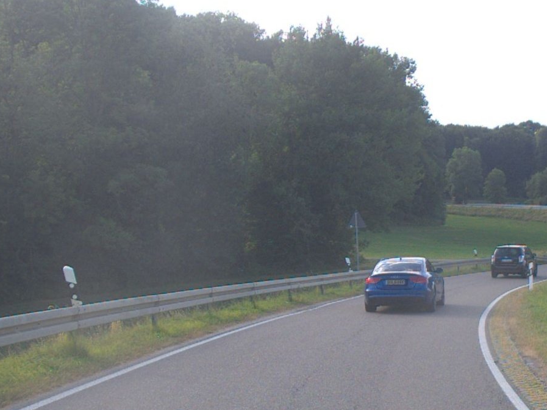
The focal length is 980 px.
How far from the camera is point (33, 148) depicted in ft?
234

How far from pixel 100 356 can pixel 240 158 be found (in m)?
61.4

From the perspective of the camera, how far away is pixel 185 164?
74.1 m

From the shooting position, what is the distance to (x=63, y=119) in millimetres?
71374

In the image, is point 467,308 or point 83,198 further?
point 83,198

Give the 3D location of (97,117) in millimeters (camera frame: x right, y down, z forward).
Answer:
(-13082, -6161, 75465)

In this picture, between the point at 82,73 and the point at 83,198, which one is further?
the point at 83,198

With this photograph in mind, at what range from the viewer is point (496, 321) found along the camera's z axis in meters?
22.1

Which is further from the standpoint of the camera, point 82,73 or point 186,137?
point 186,137

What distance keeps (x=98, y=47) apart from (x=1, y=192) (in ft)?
38.3

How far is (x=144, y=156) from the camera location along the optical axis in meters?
78.0

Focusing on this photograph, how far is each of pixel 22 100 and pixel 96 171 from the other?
27.4 ft

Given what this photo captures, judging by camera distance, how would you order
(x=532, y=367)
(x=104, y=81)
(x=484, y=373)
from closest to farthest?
1. (x=484, y=373)
2. (x=532, y=367)
3. (x=104, y=81)

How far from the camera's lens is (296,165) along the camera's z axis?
263 feet

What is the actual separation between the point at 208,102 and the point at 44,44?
12.4 metres

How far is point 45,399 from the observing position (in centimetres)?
1060

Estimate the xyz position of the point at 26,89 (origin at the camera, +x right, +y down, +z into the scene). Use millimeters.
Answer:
(-16125, -7198, 66935)

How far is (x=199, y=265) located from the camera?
248 feet

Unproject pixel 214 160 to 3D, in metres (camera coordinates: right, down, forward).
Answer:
(-4.30, -3.12, 73.74)

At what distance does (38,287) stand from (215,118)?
56.2 feet

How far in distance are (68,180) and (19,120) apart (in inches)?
343

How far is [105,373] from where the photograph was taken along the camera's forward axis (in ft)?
42.7

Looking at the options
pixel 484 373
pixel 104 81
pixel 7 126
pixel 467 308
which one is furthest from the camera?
pixel 104 81
